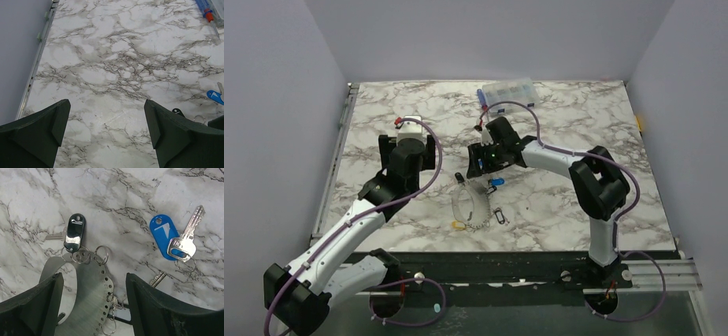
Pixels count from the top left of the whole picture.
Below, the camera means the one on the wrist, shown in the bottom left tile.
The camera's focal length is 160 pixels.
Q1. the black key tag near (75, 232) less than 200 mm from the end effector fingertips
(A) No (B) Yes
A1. B

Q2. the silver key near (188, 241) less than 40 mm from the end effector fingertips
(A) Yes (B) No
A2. B

